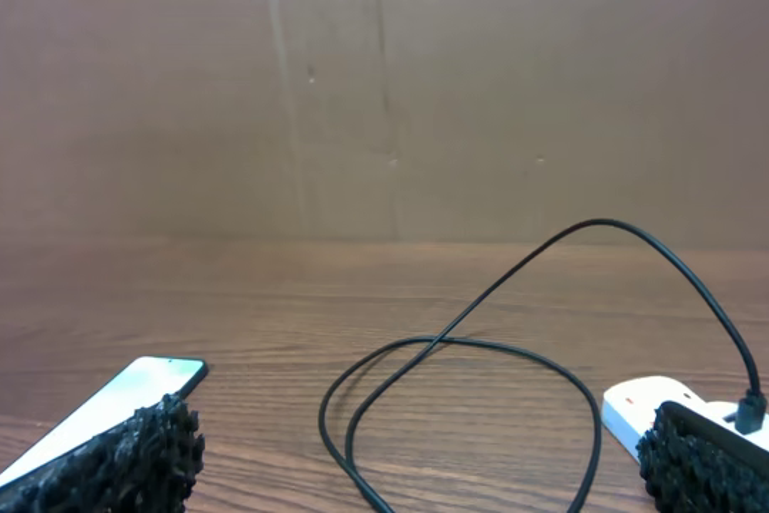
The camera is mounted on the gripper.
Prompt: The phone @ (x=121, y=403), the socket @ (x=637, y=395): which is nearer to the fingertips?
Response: socket

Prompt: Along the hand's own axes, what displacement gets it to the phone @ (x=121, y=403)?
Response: left 25.1 cm; down 19.4 cm; forward 21.5 cm

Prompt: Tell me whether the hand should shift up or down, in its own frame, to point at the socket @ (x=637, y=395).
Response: down

